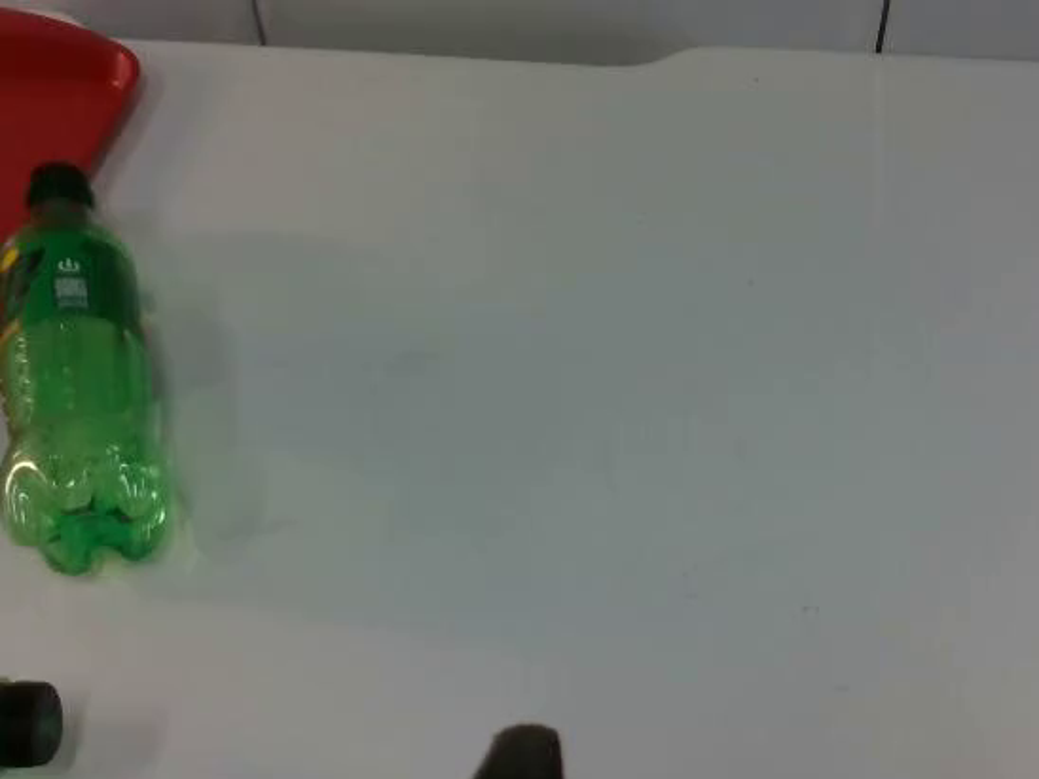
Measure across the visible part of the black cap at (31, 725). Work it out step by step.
Real span ≈ 2.8 cm
Edge pixels: (31, 683), (31, 766)
Span in pixels = 766 − 683 = 83 px
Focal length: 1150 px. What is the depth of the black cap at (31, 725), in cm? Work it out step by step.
Distance from the camera = focal length × real span ÷ span in pixels = 1150 × 2.8 ÷ 83 = 38.8 cm
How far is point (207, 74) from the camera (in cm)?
71.5
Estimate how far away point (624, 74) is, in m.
0.714
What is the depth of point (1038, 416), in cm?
53.0
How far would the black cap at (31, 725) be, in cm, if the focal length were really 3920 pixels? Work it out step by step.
Distance from the camera = focal length × real span ÷ span in pixels = 3920 × 2.8 ÷ 83 = 132.2 cm
